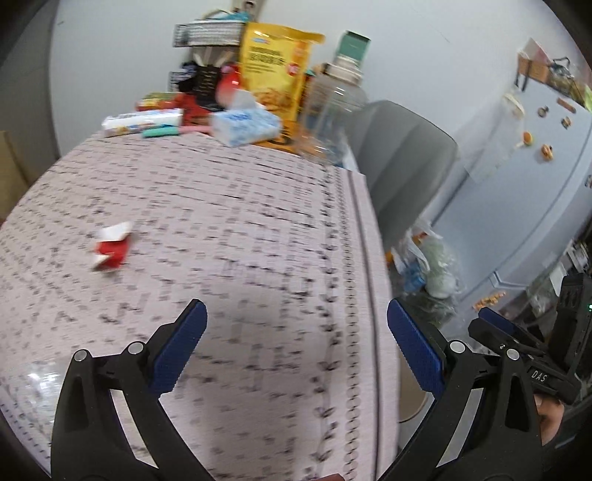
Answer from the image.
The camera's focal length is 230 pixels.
Query: Depth of pixel (174, 339) from the viewer in millimeters?
Result: approx. 75 mm
Query: How much distance separates the camera from pixel (419, 346) in millimeters?
Result: approx. 75 mm
Query: pixel (256, 310) or pixel (306, 214) nearer to camera
Result: pixel (256, 310)
Query: Estimate depth: pixel (321, 293). Measure in millimeters.
Result: approx. 249 mm
